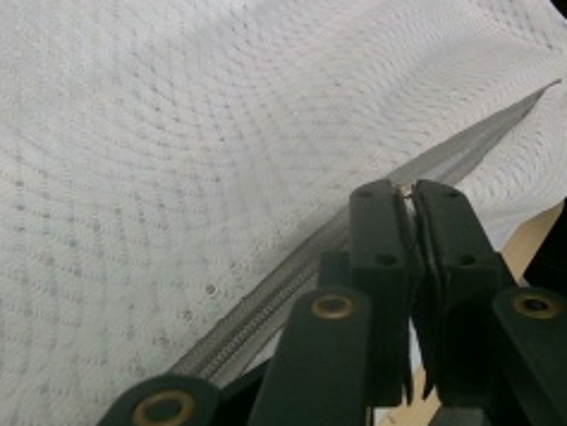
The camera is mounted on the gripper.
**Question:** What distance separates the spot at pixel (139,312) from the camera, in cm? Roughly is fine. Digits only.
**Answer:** 12

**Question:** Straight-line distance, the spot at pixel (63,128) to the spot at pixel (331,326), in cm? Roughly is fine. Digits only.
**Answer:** 11

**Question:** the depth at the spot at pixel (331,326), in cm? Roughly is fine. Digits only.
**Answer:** 7

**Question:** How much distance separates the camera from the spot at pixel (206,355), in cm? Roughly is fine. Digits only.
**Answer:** 12

